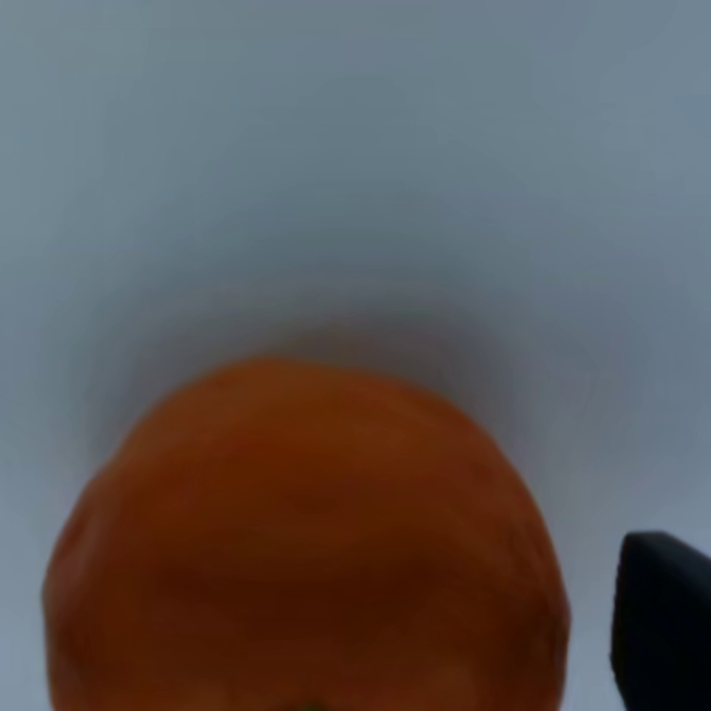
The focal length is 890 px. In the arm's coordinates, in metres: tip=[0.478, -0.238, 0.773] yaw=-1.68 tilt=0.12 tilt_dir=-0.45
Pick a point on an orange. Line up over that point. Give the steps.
Orange: pixel (308, 547)
Going straight down, the gripper lands at: (281, 590)
Gap right in the image: about 0.003 m
Gap up in the image: about 0.009 m
Image right, in the arm's axes = (cos(yaw), sin(yaw)) = (cos(-1.68), sin(-1.68)) = (-0.109, -0.994)
Image up, in the arm's axes = (-sin(yaw), cos(yaw)) = (0.994, -0.109)
Move = gap right * image right + gap up * image up = 0.003 * (-0.109, -0.994) + 0.009 * (0.994, -0.109) = (0.009, -0.004) m
Goal = tip + move = (0.478, -0.238) + (0.009, -0.004) = (0.487, -0.242) m
Distance to move = sqrt(0.009^2 + (-0.004)^2) = 0.010 m
Lined up before the move (within 0.02 m)? 0.010 < 0.02, so yes
